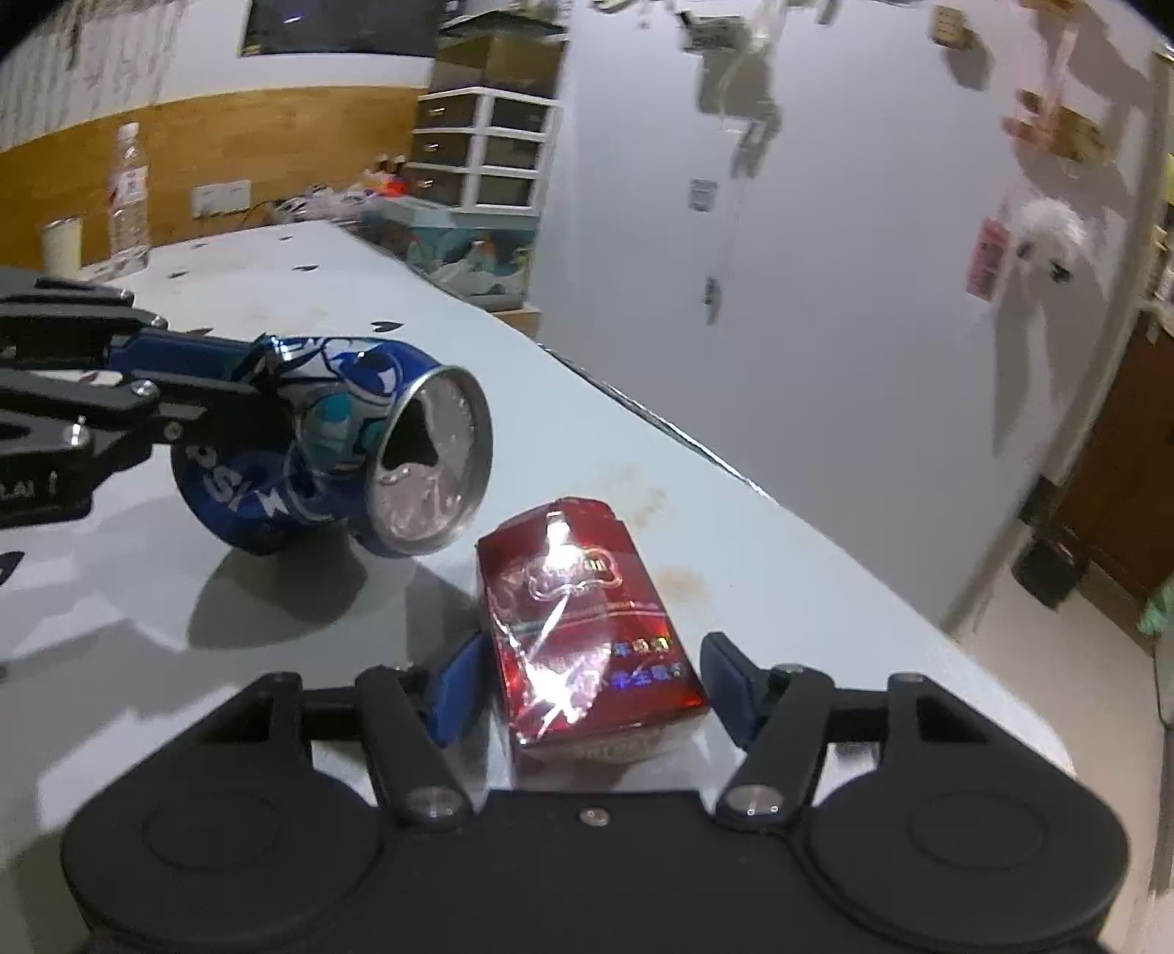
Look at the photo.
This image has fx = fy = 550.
Operator: the crumpled red cigarette pack broader than 2 cm
Robot: yes
Operator: Quick one: the crumpled red cigarette pack or the white counter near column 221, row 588, which is farther out from the camera? Reply in plain English.
Robot: The more distant is the white counter.
Operator: what depth is the crushed blue soda can at
Reply in plain English.
Robot: I'd say 12.2 cm.
